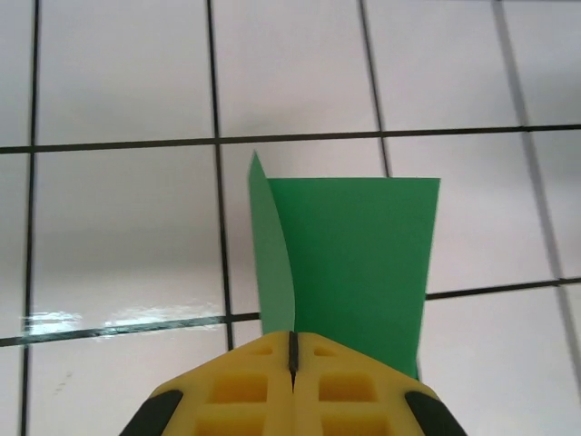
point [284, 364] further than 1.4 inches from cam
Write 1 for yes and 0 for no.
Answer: 1
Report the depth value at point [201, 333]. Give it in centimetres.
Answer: Approximately 18.8 centimetres.
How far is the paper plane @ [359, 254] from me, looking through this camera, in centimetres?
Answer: That's 11.6 centimetres.
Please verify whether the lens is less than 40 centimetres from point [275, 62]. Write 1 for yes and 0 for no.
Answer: 1
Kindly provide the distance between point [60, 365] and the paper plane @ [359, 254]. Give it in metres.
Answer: roughly 0.162 metres
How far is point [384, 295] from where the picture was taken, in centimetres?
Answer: 11.4 centimetres.
